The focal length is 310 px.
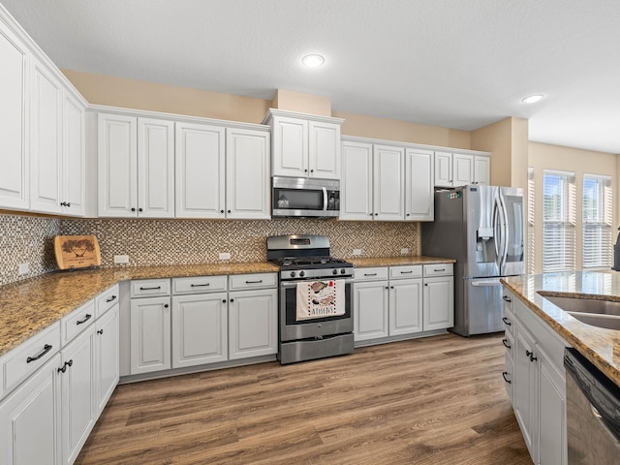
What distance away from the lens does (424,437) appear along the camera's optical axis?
6.24ft

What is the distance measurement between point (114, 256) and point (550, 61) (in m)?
4.39

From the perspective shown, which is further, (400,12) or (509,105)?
(509,105)

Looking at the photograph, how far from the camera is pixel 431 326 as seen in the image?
12.1ft

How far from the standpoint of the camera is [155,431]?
6.42 feet

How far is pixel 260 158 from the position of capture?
3178 millimetres

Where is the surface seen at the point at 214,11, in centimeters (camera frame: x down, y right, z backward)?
(-153, -66, -214)

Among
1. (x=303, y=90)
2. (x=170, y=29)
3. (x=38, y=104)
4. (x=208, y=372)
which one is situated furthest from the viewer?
(x=303, y=90)

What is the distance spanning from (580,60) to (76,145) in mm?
4317

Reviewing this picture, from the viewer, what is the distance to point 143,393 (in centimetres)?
243

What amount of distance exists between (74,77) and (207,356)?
2.90 metres

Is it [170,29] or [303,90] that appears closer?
[170,29]

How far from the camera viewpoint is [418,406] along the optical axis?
2232 mm

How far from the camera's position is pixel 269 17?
2.21 m

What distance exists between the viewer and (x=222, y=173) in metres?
3.05

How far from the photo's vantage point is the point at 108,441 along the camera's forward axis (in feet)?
6.09

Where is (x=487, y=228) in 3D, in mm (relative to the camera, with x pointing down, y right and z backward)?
(-52, 2124, -3693)

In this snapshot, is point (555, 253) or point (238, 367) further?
point (555, 253)

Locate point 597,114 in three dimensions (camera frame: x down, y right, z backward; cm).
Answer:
(-151, 368, -396)

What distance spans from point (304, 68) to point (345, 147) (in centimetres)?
101

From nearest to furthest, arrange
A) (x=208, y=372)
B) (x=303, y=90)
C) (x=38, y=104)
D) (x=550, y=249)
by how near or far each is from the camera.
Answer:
1. (x=38, y=104)
2. (x=208, y=372)
3. (x=303, y=90)
4. (x=550, y=249)

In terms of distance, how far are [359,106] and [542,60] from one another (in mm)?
1785

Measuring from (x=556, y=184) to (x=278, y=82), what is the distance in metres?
5.20
